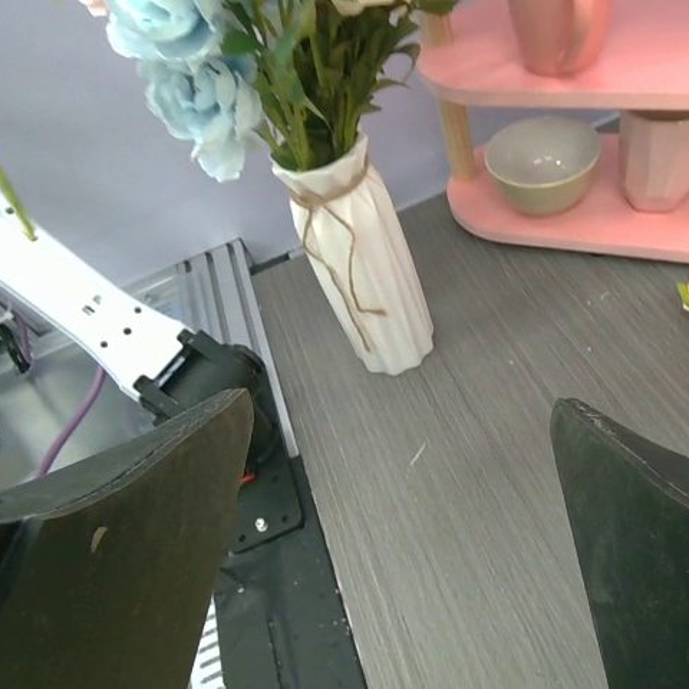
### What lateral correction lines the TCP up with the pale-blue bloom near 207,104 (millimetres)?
92 to the left

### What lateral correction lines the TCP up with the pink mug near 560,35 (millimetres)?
114 to the right

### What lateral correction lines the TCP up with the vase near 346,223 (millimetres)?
42 to the left

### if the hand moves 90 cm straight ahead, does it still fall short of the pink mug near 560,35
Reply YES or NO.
NO

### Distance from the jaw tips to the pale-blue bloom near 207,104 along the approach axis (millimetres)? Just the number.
171

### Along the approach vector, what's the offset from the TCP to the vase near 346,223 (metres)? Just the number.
0.238

